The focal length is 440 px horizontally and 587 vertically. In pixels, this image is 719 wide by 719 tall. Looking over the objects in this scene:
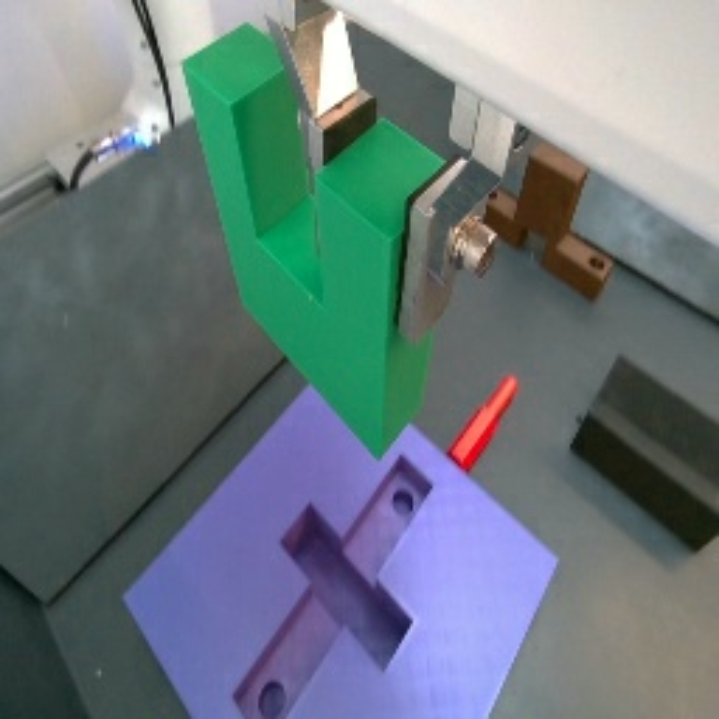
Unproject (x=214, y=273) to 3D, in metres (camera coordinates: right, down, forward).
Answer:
(-0.138, -0.067, 0.445)

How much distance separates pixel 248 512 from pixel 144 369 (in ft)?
0.50

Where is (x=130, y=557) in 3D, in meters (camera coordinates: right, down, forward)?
(-0.197, 0.131, 0.389)

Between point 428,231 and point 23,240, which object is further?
point 23,240

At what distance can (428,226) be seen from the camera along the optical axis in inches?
4.41

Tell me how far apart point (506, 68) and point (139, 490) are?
0.42 metres

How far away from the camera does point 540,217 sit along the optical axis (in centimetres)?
53.2

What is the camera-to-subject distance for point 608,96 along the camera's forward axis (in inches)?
2.41

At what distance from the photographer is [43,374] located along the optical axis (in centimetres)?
36.4

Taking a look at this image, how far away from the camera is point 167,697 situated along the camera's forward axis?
1.102 feet

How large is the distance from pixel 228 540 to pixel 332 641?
97mm

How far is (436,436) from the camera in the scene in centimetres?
44.4

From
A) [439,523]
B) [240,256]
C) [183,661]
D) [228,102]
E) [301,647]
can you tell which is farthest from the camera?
[439,523]

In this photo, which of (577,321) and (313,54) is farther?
(577,321)

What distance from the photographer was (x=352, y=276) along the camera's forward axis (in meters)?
0.14

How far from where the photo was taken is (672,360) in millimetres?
486

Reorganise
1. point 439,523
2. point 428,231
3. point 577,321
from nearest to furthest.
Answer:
point 428,231
point 439,523
point 577,321

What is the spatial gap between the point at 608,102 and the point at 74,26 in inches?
35.20

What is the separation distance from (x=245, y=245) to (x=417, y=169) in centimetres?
9.2

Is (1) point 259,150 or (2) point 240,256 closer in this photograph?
(1) point 259,150

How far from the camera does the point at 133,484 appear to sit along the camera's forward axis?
402 millimetres

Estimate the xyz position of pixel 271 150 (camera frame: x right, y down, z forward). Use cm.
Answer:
(-3.1, -6.1, 16.9)

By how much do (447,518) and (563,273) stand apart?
0.32m
